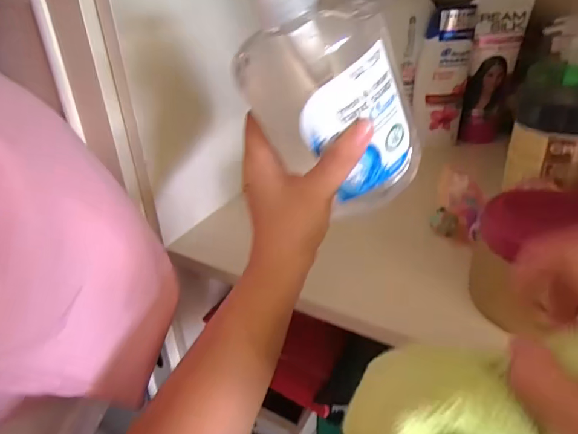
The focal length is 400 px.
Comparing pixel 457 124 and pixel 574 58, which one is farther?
pixel 457 124

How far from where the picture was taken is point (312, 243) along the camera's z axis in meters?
0.272

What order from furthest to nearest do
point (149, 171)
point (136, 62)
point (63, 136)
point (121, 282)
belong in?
1. point (149, 171)
2. point (136, 62)
3. point (121, 282)
4. point (63, 136)

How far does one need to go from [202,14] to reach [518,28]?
483 millimetres

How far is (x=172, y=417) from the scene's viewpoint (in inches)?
10.64

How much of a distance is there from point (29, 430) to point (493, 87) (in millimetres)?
738

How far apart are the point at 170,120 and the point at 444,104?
1.449 ft

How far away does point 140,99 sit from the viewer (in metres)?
0.377

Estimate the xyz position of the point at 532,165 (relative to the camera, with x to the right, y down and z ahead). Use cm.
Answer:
(23.9, -5.2, 41.6)

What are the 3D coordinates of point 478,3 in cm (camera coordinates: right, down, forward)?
(27.6, -31.4, 60.6)

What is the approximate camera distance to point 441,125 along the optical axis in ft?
2.172

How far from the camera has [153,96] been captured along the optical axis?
0.388 m

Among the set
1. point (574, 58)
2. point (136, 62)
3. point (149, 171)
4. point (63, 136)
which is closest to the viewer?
point (63, 136)

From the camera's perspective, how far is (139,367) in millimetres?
321

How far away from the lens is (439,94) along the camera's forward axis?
63.5cm

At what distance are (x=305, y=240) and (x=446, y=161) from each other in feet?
1.649

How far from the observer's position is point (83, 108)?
395mm

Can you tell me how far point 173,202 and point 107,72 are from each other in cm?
15.0

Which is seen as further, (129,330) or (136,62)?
(136,62)

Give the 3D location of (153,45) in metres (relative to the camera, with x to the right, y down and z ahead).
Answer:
(-0.129, -0.163, 0.369)

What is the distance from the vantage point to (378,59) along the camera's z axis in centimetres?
23.8

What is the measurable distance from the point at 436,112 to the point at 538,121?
247mm

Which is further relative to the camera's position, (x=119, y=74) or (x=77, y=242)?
(x=119, y=74)
